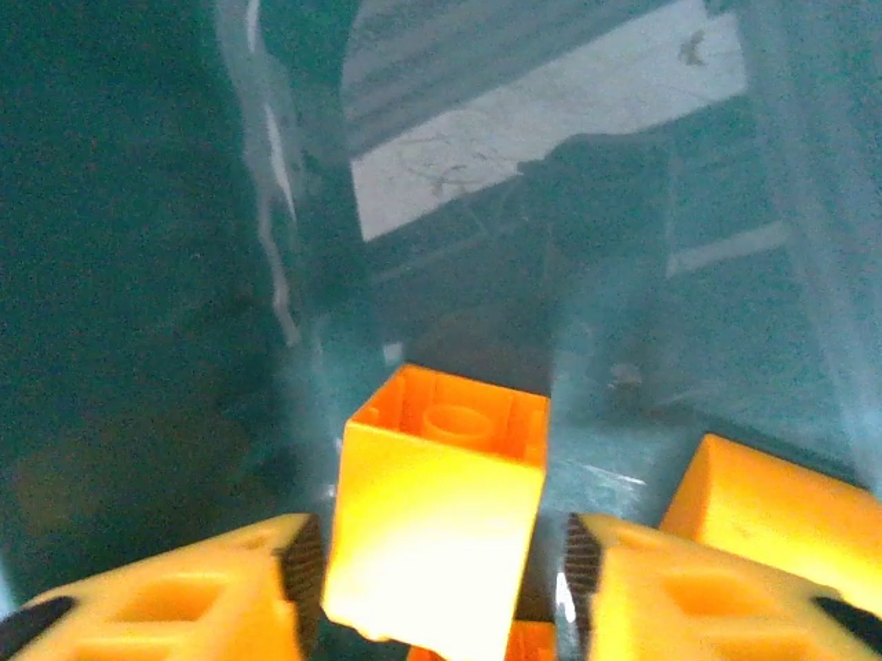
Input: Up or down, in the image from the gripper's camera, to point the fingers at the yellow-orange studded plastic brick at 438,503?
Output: Up.
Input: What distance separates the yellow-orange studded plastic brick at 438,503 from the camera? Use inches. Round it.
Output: About 3 inches.
